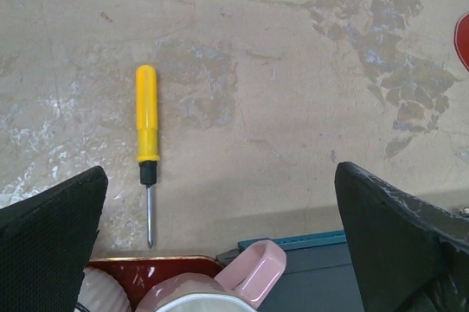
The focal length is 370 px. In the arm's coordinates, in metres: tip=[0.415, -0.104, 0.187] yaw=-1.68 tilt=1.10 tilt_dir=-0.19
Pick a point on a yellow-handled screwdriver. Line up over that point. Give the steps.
Yellow-handled screwdriver: pixel (146, 83)
Spot straight below the gripper: (198, 191)
Offset right in the image ≈ -0.047 m
Offset up in the image ≈ 0.086 m
Image right, in the arm's axes = (cos(yaw), sin(yaw)) = (cos(-1.68), sin(-1.68)) = (-0.109, -0.994)
Image up, in the arm's axes = (-sin(yaw), cos(yaw)) = (0.994, -0.109)
Move = offset right * image right + offset up * image up = -0.047 * (-0.109, -0.994) + 0.086 * (0.994, -0.109) = (0.091, 0.037) m
New position = tip + move = (0.415, -0.104) + (0.091, 0.037) = (0.506, -0.067) m
Length of the move = sqrt(0.091^2 + 0.037^2) = 0.098 m
Lined up to begin with (within 0.02 m)? 0.098 >= 0.02, so no
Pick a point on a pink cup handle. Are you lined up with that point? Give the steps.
Pink cup handle: pixel (248, 276)
Spot straight below the gripper: (198, 191)
Offset right in the image ≈ 0.025 m
Offset up in the image ≈ -0.053 m
Image right, in the arm's axes = (cos(yaw), sin(yaw)) = (cos(-1.68), sin(-1.68)) = (-0.109, -0.994)
Image up, in the arm's axes = (-sin(yaw), cos(yaw)) = (0.994, -0.109)
Move = offset right * image right + offset up * image up = 0.025 * (-0.109, -0.994) + (-0.053) * (0.994, -0.109) = (-0.055, -0.019) m
New position = tip + move = (0.415, -0.104) + (-0.055, -0.019) = (0.360, -0.123) m
Length of the move = sqrt((-0.055)^2 + (-0.019)^2) = 0.058 m
Lined up (within 0.02 m)? 0.058 >= 0.02, so no
